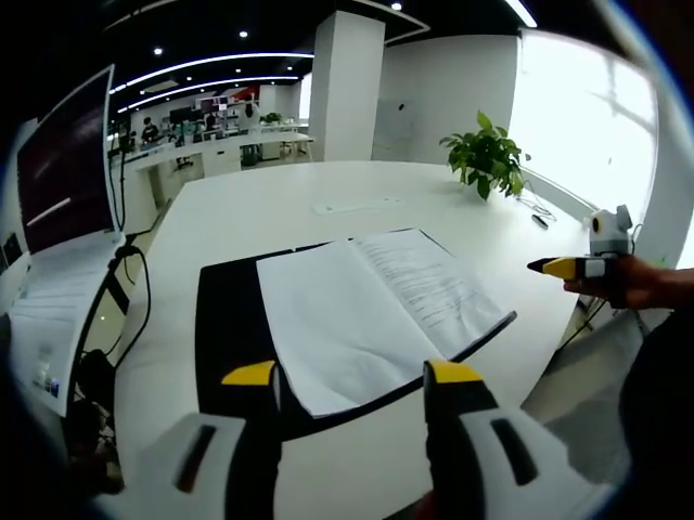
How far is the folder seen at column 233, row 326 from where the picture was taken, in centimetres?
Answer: Looks like 27.4 cm.
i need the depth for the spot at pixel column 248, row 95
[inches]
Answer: Around 206.2 in.
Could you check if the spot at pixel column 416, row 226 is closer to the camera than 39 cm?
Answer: nope
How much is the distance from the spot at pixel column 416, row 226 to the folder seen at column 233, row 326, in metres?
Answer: roughly 0.467 m
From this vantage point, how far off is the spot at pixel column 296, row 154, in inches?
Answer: Approximately 177.3 in.
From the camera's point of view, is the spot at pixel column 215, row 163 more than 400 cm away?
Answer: nope
